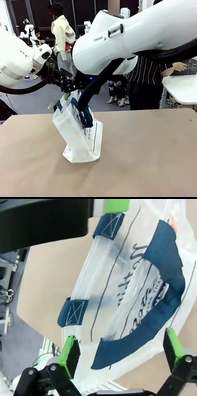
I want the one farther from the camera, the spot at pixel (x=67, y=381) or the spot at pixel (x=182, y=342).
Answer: The spot at pixel (x=182, y=342).
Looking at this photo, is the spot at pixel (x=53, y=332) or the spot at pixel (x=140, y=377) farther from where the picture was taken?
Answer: The spot at pixel (x=53, y=332).
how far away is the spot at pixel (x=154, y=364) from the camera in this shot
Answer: About 36.3 cm.
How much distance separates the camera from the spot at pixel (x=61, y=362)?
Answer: About 9.7 cm.
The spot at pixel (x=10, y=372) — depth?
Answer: About 220.5 cm.
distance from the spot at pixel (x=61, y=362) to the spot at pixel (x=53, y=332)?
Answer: About 44.6 cm.
